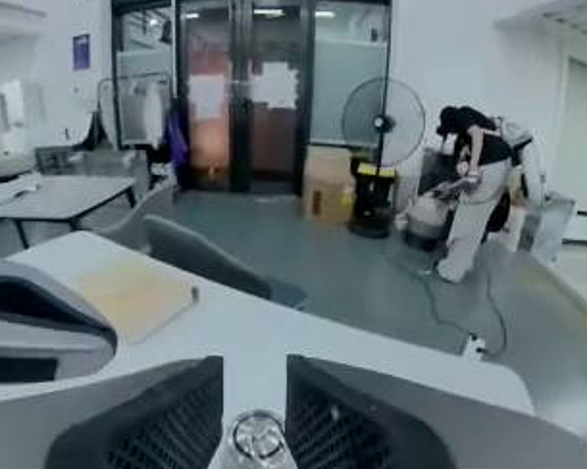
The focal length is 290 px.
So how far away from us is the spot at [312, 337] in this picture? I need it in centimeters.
53.0
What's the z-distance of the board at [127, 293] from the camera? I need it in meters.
0.500
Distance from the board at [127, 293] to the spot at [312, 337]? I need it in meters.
0.362
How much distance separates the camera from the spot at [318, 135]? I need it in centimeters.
358.7
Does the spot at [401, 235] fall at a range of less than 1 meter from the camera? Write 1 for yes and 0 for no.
0
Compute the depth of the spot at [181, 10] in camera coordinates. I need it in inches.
119.1
